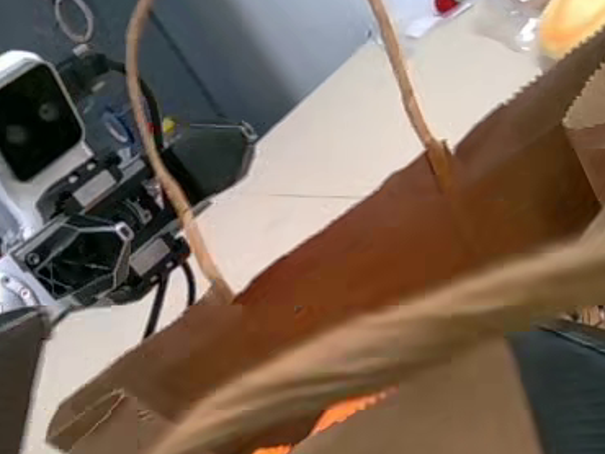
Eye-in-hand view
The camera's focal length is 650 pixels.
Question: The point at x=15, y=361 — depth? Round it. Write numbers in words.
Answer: Three inches.

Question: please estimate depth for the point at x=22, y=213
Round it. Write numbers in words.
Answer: Eleven inches.

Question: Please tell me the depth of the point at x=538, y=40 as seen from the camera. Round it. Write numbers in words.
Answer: Twenty-five inches.

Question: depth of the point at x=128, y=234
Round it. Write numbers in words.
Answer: Ten inches.

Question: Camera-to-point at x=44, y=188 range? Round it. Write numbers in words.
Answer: Eleven inches.

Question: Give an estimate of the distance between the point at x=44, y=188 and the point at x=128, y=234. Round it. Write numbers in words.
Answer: Two inches.

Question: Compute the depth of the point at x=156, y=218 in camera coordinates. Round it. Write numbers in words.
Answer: Eleven inches.

